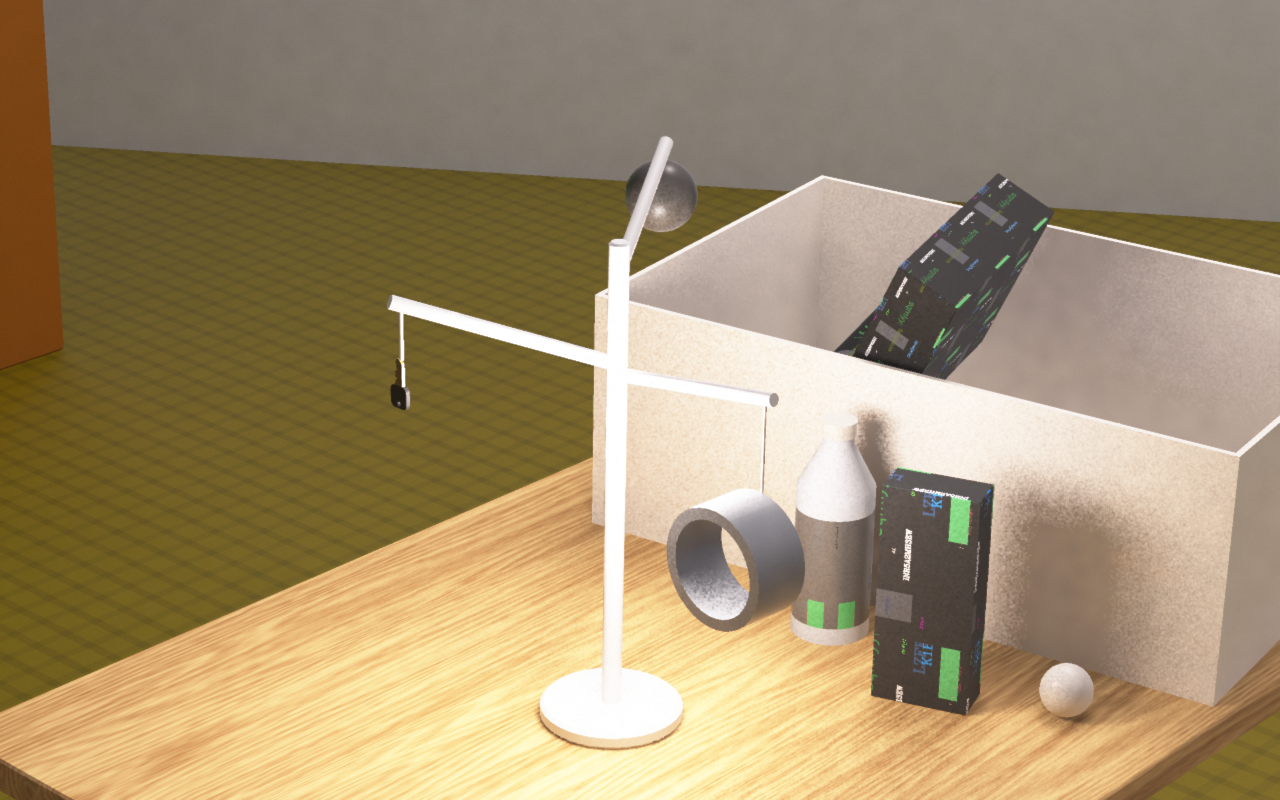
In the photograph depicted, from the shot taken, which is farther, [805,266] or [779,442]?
[805,266]

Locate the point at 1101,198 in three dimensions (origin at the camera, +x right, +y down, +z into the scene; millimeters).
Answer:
(826, -361, 5390)

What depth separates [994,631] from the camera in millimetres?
2512

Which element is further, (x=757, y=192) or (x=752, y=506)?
(x=757, y=192)

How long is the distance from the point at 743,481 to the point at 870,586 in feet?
0.538

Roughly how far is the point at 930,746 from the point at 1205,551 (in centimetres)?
26.8

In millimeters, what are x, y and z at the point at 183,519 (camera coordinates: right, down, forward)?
(-628, 164, 4142)

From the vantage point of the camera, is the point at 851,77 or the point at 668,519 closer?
the point at 668,519

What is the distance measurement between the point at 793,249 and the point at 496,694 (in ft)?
2.233

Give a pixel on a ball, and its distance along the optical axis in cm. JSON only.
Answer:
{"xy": [1066, 690], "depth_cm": 237.4}

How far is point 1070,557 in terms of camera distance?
2448 millimetres

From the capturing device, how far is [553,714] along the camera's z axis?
7.738 ft

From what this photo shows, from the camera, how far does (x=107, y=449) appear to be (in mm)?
4354

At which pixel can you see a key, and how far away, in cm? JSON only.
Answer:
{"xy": [399, 388], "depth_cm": 223.1}

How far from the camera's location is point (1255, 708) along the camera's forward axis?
8.003 feet

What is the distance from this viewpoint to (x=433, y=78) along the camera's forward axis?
547.6 cm

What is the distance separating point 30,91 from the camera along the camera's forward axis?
4.510m

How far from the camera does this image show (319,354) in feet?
15.430

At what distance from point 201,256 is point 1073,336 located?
254.2cm
